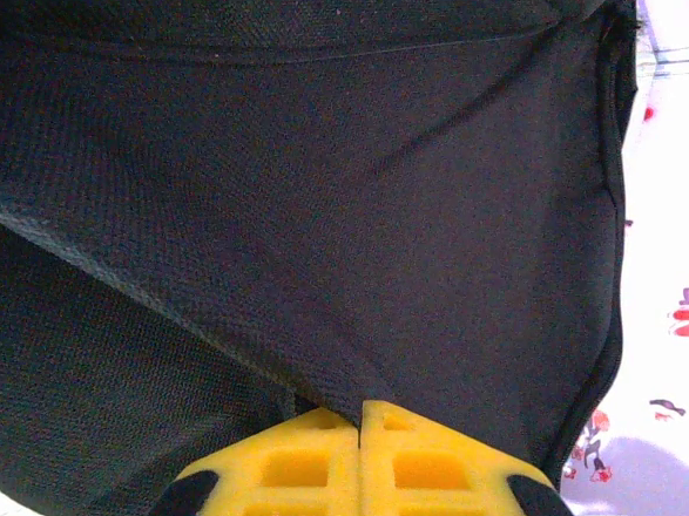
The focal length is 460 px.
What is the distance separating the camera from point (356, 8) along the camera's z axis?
0.428 feet

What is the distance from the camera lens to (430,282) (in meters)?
0.173

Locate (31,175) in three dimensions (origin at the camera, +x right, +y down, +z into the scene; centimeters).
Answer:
(-4.6, -1.2, 6.7)

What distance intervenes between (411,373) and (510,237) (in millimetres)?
95

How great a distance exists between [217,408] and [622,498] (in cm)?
76.3

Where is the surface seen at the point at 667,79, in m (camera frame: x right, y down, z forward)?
(0.483, -0.268, 0.668)

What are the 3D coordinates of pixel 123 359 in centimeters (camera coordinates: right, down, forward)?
(-4.3, 2.0, 9.2)

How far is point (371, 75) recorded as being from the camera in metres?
0.146

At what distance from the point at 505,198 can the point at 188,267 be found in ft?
0.556

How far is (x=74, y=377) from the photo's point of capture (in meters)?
0.089

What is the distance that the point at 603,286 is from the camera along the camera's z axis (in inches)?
10.67

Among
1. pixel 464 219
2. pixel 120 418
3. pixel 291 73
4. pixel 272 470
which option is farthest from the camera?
pixel 464 219

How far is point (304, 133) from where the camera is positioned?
0.416 ft

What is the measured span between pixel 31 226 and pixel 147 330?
32 mm

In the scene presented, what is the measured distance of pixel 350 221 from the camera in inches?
5.50

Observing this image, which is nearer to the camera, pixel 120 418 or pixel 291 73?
pixel 120 418

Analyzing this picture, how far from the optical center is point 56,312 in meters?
0.087

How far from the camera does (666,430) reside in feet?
2.048

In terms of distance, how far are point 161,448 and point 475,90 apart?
173 mm

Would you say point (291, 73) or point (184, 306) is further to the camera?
point (291, 73)

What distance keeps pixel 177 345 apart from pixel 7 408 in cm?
3.1

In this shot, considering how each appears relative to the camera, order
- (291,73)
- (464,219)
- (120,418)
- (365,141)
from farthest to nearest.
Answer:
(464,219)
(365,141)
(291,73)
(120,418)

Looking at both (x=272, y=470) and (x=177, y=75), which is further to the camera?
(x=177, y=75)
